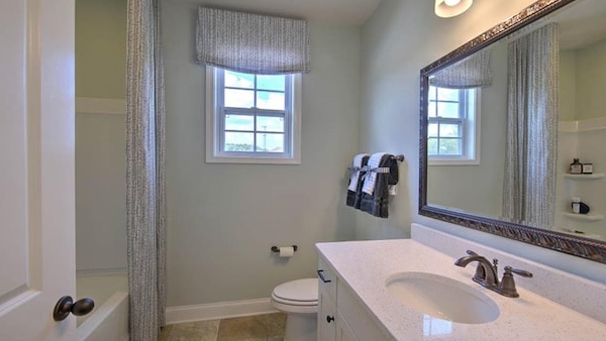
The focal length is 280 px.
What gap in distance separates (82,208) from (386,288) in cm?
232

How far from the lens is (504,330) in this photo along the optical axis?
708mm

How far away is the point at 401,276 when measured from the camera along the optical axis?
112 centimetres

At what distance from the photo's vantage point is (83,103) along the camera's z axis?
215 cm

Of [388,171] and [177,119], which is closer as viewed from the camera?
[388,171]

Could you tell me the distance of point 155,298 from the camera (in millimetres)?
1857

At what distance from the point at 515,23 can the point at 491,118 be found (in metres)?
0.36

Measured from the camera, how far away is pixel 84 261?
2197mm

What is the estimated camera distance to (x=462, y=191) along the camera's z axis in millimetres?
1315

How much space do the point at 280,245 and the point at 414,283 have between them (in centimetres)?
145

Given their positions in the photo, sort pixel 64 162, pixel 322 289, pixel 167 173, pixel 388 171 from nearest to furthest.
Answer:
pixel 64 162
pixel 322 289
pixel 388 171
pixel 167 173

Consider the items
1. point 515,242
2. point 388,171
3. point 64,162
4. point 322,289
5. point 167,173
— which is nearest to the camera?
point 64,162

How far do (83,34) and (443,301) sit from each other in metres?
2.90

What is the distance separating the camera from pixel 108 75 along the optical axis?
2.20 metres

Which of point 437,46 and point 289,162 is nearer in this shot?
point 437,46

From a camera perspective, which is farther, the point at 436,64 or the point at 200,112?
the point at 200,112

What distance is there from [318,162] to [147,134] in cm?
132

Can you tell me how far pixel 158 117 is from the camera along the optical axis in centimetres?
202

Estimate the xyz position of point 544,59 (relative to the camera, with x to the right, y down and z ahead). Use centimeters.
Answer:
(85, -39, 95)

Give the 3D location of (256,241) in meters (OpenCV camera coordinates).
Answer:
(-0.40, 0.61, 2.37)

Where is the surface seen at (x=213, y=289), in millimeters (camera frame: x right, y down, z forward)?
(-731, 974, 2302)

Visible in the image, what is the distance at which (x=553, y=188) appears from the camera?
892mm

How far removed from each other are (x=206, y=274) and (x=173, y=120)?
1268 millimetres
